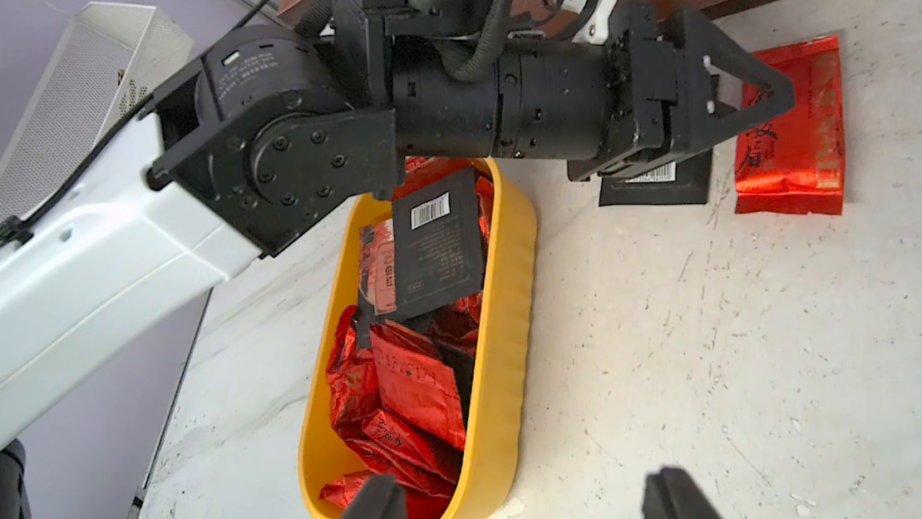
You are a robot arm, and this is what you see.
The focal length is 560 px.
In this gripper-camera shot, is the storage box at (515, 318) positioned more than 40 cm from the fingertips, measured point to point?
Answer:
no
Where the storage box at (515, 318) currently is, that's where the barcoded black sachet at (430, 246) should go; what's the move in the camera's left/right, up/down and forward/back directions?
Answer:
6.0 cm right / 4.3 cm down / 2.1 cm back
